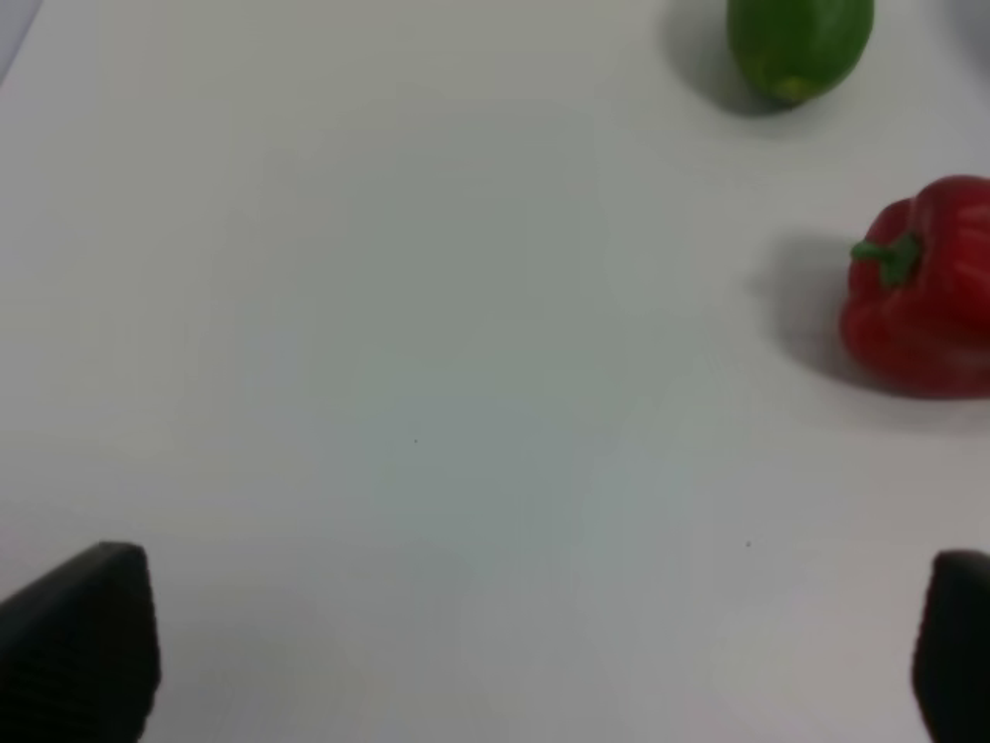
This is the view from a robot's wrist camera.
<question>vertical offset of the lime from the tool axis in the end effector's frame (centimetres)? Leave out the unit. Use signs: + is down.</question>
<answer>-4.5</answer>
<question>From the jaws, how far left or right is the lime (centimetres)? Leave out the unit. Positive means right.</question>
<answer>13.1</answer>
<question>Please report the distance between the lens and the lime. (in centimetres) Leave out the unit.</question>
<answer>42.8</answer>
